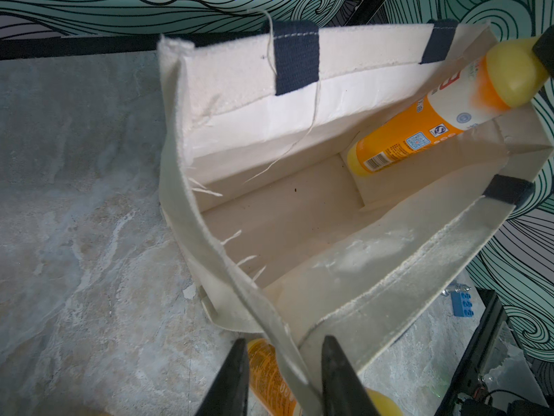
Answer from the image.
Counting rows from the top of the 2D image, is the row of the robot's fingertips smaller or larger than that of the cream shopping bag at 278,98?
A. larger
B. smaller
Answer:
A
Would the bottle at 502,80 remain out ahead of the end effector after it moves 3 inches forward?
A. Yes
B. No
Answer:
A
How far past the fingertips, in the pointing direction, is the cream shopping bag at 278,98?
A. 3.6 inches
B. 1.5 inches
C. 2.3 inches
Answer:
A
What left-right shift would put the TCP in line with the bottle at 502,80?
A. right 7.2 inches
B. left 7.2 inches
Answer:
A
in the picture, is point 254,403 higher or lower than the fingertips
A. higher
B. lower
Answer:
B
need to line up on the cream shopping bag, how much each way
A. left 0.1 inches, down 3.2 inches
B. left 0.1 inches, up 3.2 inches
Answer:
B
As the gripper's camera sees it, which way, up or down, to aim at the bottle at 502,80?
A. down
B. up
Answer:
B
